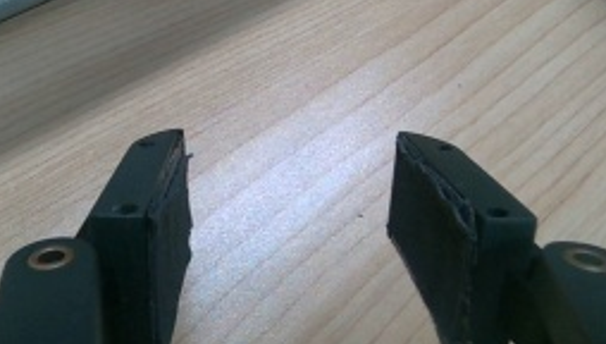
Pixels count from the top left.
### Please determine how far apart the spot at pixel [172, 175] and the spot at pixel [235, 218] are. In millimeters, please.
They're about 54 mm apart.

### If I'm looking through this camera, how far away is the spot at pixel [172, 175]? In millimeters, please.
Close to 88 mm.

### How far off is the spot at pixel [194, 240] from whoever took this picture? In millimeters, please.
About 136 mm.

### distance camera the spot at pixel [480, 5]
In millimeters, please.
Roughly 202 mm from the viewpoint.

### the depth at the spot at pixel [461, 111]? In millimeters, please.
The spot at pixel [461, 111] sits about 176 mm away.

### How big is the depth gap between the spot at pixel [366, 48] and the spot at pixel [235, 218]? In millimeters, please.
39 mm more distance.

